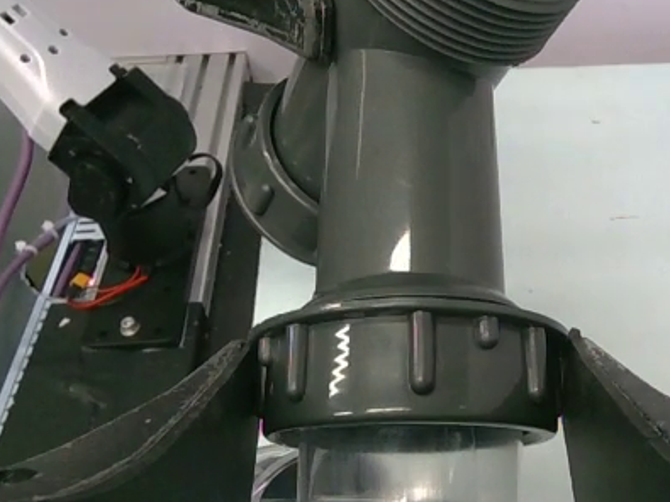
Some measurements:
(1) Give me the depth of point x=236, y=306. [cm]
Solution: 53.7 cm
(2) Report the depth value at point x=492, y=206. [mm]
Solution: 148 mm
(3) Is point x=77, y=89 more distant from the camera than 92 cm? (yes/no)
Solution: No
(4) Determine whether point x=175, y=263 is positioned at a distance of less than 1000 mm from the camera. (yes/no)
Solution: Yes
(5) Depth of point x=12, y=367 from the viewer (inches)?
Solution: 20.1 in
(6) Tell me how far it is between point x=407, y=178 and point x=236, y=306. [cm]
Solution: 40.8 cm
